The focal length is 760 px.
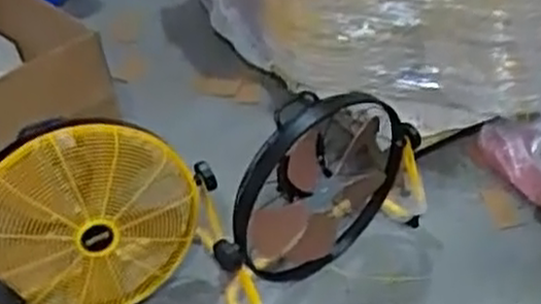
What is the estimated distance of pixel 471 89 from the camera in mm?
1812

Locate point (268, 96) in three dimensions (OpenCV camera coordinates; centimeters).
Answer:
(0.1, -15.5, 222.9)

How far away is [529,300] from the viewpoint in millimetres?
1559

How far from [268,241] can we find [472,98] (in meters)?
0.626

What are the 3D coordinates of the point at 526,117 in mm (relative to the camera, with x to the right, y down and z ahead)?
(622, -86, 1806)

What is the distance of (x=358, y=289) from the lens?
1.693 m

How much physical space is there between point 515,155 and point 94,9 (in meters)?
1.597

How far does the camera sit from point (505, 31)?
1.646m

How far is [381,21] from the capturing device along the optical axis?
71.21 inches

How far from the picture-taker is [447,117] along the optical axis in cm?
190.3

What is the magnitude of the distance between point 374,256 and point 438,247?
0.490ft

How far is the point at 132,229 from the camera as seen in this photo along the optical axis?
163.2cm

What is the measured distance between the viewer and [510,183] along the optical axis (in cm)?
177.0

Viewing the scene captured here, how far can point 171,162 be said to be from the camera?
5.166 ft

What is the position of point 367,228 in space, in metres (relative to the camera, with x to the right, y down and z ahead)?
(0.226, 0.177, 1.762)
